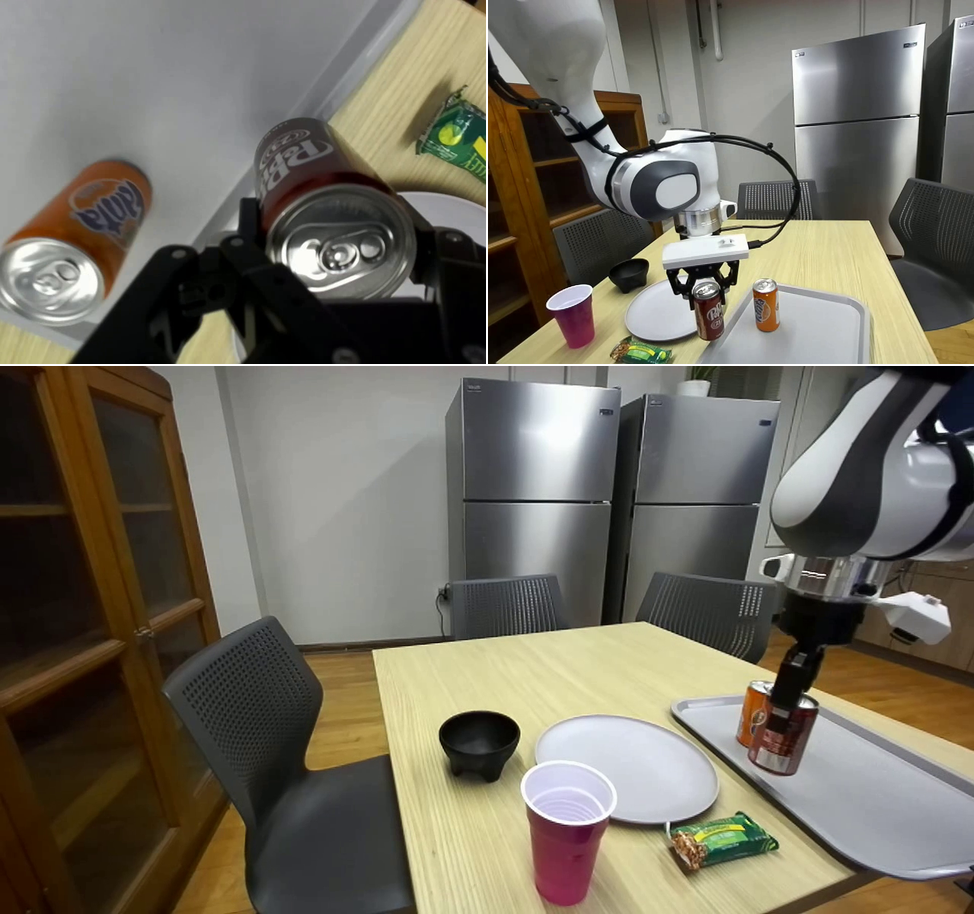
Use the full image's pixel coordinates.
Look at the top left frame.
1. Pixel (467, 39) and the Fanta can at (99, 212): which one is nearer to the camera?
the Fanta can at (99, 212)
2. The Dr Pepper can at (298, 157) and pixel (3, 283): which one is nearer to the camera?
the Dr Pepper can at (298, 157)
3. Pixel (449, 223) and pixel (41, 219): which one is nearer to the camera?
pixel (41, 219)
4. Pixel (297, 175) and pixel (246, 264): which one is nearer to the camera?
pixel (246, 264)
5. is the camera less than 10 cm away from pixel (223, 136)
nope
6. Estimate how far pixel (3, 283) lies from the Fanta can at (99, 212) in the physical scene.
approximately 5.4 cm
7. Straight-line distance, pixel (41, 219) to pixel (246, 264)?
approximately 13.1 cm
